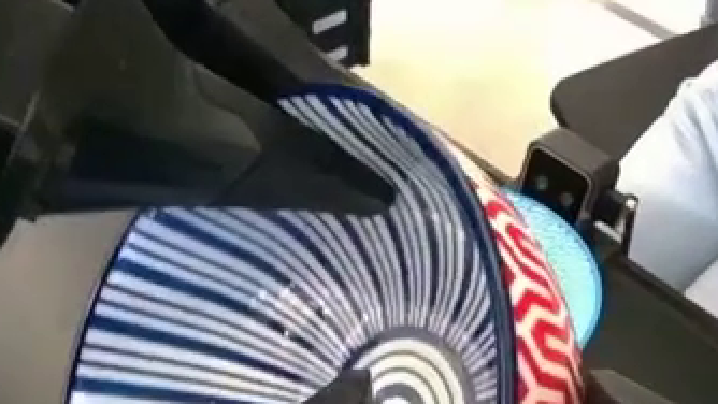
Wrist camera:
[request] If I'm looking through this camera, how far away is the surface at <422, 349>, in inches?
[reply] 6.0
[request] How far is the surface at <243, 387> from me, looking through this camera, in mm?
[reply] 167
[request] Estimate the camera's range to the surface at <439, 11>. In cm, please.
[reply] 226.3
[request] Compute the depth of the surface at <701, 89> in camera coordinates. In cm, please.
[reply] 71.8
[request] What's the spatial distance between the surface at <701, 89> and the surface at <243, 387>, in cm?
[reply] 69.4
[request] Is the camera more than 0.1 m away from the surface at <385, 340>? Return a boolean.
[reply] true
